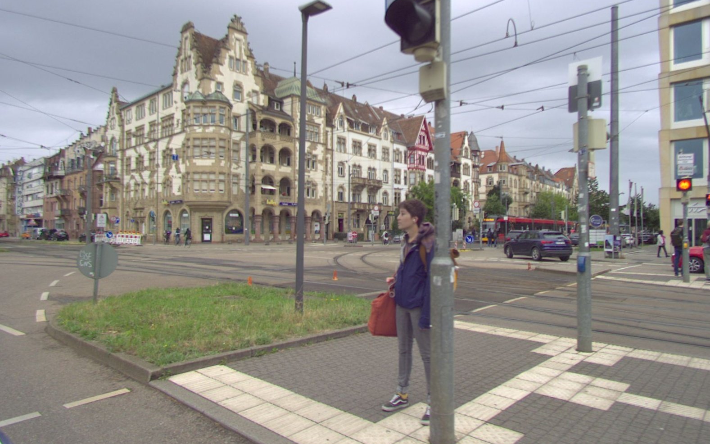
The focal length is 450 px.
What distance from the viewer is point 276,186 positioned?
2093 inches

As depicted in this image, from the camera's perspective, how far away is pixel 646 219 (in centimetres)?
5162

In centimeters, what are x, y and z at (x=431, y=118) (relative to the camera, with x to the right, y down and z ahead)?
(51, -67, 299)

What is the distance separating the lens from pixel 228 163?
163ft

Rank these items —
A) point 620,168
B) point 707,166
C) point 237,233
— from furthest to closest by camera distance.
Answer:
point 237,233 → point 620,168 → point 707,166

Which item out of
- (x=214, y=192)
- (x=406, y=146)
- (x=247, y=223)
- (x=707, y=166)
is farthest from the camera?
(x=406, y=146)

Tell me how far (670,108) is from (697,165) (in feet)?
66.8

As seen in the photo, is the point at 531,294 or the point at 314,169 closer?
the point at 531,294

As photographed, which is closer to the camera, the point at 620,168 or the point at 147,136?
the point at 620,168

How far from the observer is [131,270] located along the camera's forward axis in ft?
57.5

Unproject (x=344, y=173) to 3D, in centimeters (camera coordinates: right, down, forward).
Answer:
(-151, -682, 6487)

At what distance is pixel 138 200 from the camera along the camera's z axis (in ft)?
195

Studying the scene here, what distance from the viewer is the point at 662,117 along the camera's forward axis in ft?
97.3

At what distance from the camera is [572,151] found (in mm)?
36790

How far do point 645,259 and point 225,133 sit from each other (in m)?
40.4

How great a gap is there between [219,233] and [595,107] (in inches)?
1875

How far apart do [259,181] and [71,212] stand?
156ft

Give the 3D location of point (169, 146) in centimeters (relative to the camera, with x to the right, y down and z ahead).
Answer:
(-2233, -882, 5385)

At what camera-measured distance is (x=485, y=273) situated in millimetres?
17469

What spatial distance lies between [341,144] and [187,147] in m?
22.7

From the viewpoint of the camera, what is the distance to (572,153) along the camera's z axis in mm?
36833

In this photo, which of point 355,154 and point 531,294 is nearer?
point 531,294

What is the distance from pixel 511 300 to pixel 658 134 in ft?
87.4
